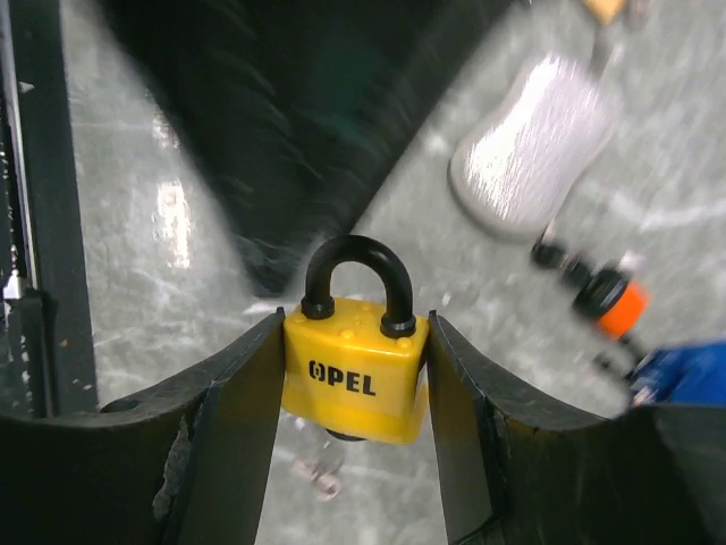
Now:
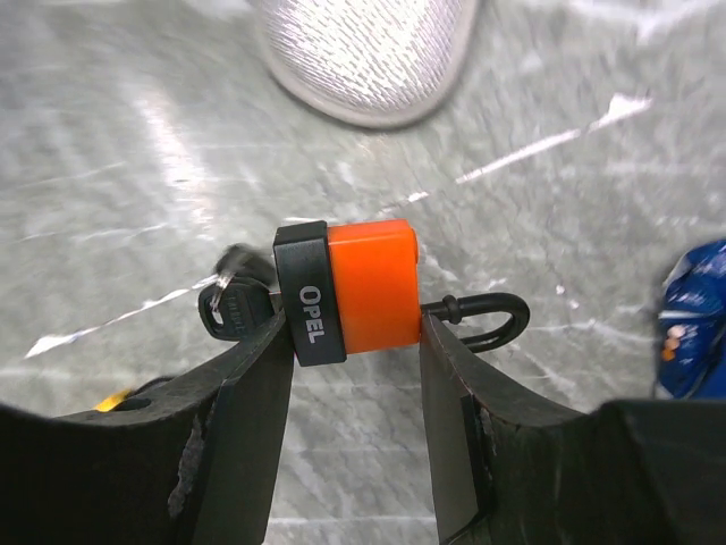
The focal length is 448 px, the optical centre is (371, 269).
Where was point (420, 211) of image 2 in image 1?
[511, 288]
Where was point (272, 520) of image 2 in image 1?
[368, 471]
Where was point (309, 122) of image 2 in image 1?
[463, 220]
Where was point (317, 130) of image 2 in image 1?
[466, 226]
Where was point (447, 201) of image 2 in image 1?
[527, 287]
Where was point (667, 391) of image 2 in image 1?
hidden
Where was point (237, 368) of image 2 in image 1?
on the gripper
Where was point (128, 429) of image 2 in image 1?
on the gripper
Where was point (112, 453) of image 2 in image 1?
on the gripper
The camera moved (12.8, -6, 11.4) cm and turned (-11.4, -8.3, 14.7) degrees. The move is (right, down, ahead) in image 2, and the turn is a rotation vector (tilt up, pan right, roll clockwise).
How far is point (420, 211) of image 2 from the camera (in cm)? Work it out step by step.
Match in image 1: (511, 288)
Lens distortion: small
Without the rotation = (511, 288) rotated by (11.4, 8.3, -14.7) degrees = (578, 149)
Shift in x = 578 − 420 = 158 px
Pixels from centre = 578 − 371 = 207 px
Depth = (focal length × move right − pixels from centre × move ahead) / shift = (448 × 12.8 − 207 × 11.4) / 158 = (5734.4 − 2359.8) / 158 = 3374.6 / 158 = 21.4 cm
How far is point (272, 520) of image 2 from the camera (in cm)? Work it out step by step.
Match in image 1: (368, 471)
Lens distortion: small
Without the rotation = (368, 471) rotated by (11.4, 8.3, -14.7) degrees = (469, 361)
Shift in x = 469 − 272 = 197 px
Pixels from centre = 469 − 371 = 98 px
Depth = (focal length × move right − pixels from centre × move ahead) / shift = (448 × 12.8 − 98 × 11.4) / 197 = (5734.4 − 1117.2) / 197 = 4617.2 / 197 = 23.4 cm
